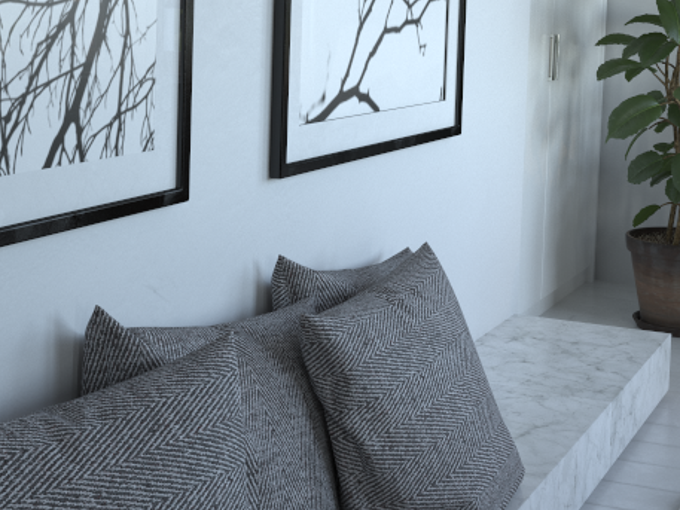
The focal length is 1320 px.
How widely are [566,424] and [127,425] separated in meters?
1.18

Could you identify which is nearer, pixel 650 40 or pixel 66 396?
pixel 66 396

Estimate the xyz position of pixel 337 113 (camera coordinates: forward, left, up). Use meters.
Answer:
(2.16, 0.01, 0.23)

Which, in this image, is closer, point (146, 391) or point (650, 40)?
point (146, 391)

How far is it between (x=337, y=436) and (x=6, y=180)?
1.95 feet

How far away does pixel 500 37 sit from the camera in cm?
294

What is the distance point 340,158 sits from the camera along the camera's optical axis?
219cm

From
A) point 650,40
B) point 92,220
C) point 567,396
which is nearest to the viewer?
point 92,220

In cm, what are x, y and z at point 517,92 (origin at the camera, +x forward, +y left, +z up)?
(309, -42, 38)

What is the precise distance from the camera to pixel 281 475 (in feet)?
5.58

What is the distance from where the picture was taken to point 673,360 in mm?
3423

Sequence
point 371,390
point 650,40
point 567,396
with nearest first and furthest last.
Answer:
point 371,390 → point 567,396 → point 650,40

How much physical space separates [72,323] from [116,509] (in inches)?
12.0

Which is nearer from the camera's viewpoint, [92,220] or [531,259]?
[92,220]

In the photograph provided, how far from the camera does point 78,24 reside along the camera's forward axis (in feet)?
4.99

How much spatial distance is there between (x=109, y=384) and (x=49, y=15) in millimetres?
431

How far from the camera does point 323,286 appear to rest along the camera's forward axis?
202cm

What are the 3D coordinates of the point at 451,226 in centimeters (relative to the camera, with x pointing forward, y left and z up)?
(277, -23, 6)

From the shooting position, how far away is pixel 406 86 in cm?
242

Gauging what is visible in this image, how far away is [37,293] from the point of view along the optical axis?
155 cm

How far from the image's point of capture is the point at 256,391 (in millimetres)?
1715

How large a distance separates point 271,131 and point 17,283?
59cm

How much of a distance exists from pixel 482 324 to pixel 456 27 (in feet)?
2.43
